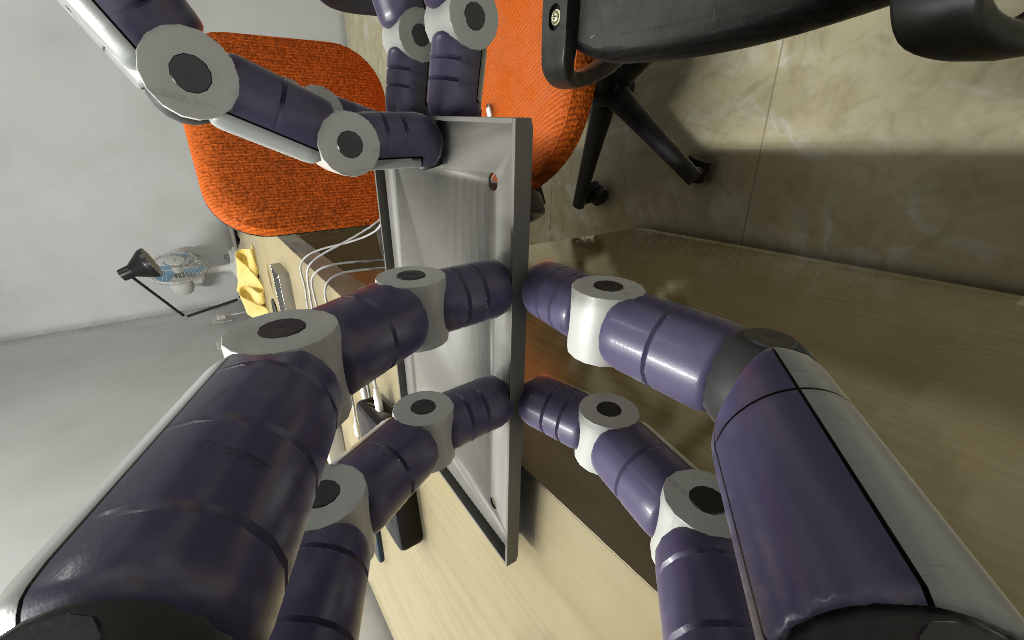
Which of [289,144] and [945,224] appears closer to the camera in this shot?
[289,144]

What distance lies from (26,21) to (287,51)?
77.36 inches

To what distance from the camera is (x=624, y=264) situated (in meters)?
0.735

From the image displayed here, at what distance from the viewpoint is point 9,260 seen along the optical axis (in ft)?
6.276

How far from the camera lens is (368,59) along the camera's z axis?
87.38 inches

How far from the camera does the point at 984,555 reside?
212 mm

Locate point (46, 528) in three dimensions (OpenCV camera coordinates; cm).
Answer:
(-110.1, 49.3, 101.1)

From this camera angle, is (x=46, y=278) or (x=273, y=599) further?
(x=46, y=278)

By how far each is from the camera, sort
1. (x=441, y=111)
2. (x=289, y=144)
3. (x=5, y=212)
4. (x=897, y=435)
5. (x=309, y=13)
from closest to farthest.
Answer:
(x=289, y=144) < (x=441, y=111) < (x=897, y=435) < (x=5, y=212) < (x=309, y=13)

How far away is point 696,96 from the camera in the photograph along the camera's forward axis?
34.91 inches

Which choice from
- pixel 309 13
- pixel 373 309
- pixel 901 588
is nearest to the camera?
pixel 901 588

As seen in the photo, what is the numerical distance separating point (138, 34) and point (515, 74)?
653mm

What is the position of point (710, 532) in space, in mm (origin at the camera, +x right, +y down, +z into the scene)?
(59, 63, 127)

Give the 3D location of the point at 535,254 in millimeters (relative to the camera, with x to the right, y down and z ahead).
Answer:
(44, -123, 801)

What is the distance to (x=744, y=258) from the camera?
777mm

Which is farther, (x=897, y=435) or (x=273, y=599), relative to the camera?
(x=897, y=435)

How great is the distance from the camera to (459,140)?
0.645ft

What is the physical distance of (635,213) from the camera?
3.523ft

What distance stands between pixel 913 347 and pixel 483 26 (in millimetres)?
509

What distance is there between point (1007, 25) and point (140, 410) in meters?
2.029

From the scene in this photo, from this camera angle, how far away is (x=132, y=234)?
83.76 inches

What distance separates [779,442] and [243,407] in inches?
3.91

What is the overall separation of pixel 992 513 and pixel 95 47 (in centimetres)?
294.9
